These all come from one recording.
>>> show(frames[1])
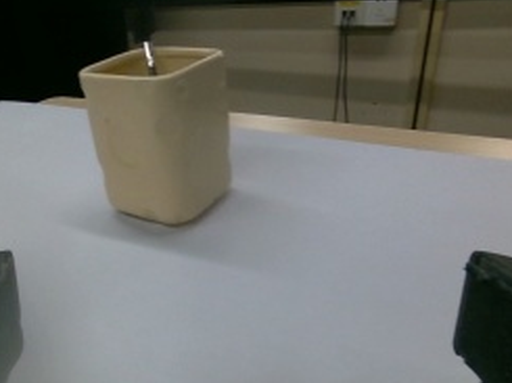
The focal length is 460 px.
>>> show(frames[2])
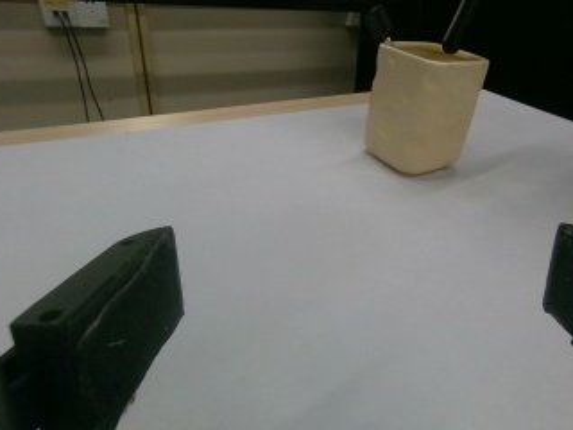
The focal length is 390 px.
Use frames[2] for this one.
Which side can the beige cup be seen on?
right
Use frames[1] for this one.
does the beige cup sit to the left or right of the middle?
left
